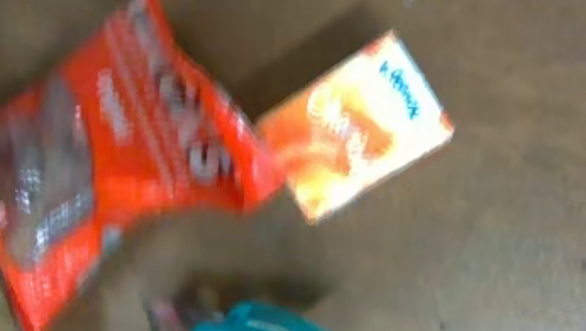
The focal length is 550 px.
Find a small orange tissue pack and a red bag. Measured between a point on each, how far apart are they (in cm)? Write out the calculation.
Small orange tissue pack: pixel (363, 123), depth ≈ 24.2 cm
Red bag: pixel (122, 143), depth ≈ 23.2 cm
Gap in the image plane ≈ 10.3 cm
Depth gap = 24.2 - 23.2 = 1.0 cm
Straight-line distance = √(gap in the image plane² + depth gap²) = √(10.3² + 1.0²) = 10.3 cm
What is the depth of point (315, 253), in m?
0.273
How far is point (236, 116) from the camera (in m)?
0.229
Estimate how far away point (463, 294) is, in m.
0.266
